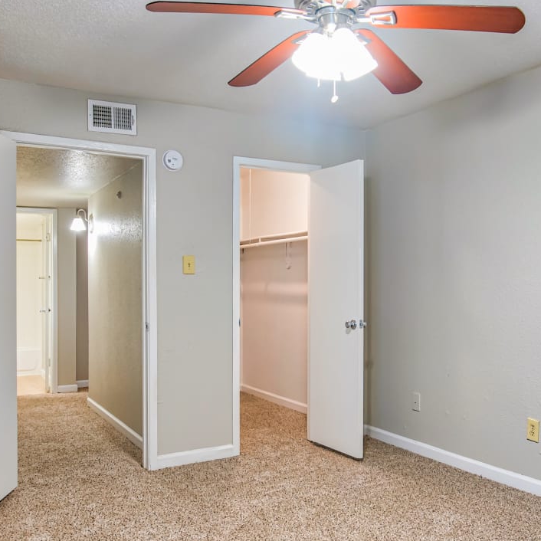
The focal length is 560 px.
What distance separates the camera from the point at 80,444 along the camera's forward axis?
13.1ft

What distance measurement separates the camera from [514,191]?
320 centimetres

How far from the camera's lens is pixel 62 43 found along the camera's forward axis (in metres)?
2.53

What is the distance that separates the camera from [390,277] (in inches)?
159

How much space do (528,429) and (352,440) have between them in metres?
1.01

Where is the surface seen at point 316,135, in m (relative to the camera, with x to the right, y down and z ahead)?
(0.33, -0.99, 4.08)

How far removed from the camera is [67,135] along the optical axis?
125 inches

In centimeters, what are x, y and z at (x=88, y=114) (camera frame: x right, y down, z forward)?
(-109, -93, 323)

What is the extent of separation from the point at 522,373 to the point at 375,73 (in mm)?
1885

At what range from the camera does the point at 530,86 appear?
10.2 ft

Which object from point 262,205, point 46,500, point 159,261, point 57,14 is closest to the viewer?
point 57,14

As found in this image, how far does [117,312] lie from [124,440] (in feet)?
3.29

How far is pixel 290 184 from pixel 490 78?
2.11 meters

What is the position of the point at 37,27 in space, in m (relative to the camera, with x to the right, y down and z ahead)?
(-1.04, -1.08, 2.37)

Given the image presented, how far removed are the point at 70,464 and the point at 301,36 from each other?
9.61 feet

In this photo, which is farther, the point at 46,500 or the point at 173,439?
the point at 173,439

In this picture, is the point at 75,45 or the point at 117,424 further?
the point at 117,424

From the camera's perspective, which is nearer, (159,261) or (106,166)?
(159,261)

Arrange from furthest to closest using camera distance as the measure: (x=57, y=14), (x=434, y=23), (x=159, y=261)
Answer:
(x=159, y=261), (x=57, y=14), (x=434, y=23)

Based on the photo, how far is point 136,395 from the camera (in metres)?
3.96

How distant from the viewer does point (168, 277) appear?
3475 millimetres

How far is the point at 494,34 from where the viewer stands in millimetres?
2556

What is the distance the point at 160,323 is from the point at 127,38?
66.8 inches
